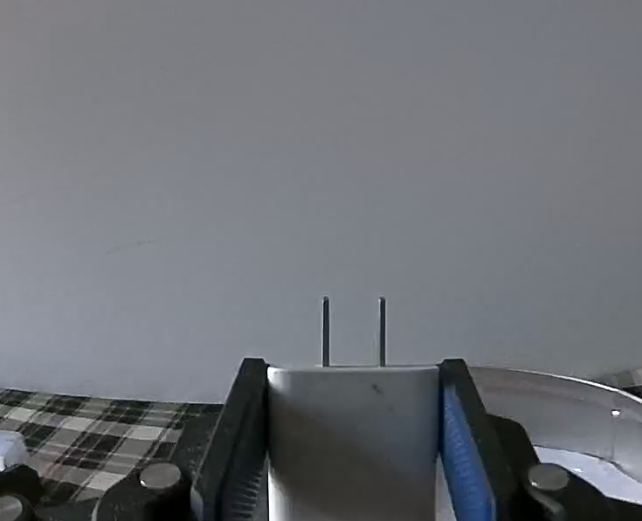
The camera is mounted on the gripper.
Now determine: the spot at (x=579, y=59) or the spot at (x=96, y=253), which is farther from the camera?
I'd go with the spot at (x=96, y=253).

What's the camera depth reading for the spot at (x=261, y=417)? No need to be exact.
Roughly 10 cm from the viewpoint.

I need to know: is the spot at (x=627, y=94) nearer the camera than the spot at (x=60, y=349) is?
Yes.

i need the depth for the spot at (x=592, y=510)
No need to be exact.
The spot at (x=592, y=510) sits about 6 cm away.

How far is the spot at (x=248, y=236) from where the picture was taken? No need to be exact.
About 40 cm.

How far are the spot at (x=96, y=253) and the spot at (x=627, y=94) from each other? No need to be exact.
About 44 cm apart.

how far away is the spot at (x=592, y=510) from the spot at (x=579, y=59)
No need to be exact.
Best guess: 36 cm.

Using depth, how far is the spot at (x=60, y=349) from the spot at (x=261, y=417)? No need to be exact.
Around 42 cm, point to point.

